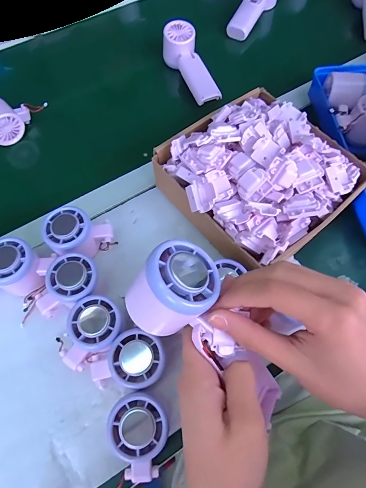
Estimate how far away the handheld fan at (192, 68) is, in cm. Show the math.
Opposite edges: (169, 21), (203, 104)
True size ≈ 15.1 cm
Apparent size = sqrt((203 - 169)^2 + (104 - 21)^2) = 90 px
Focal length ≈ 310 px
Depth = focal length * true size / apparent size = 310 * 15.1 / 90 = 52.0 cm
